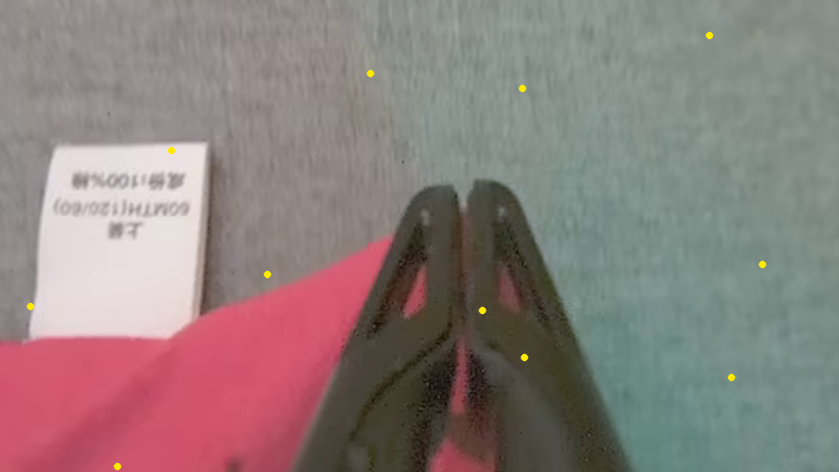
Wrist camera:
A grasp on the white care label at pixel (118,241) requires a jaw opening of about 2.8 cm.
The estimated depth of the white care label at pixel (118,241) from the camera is 13.6 cm.
